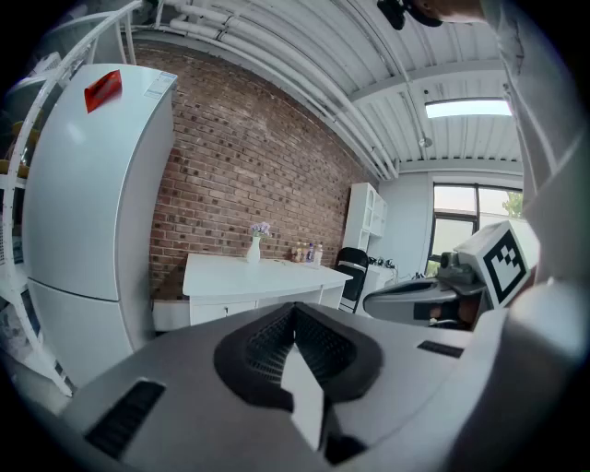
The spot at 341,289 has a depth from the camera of 1.20 m.
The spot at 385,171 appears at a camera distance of 2.36 m.
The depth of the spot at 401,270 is 2.29 m.
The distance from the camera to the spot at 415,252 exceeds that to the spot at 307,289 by 1.30 m.
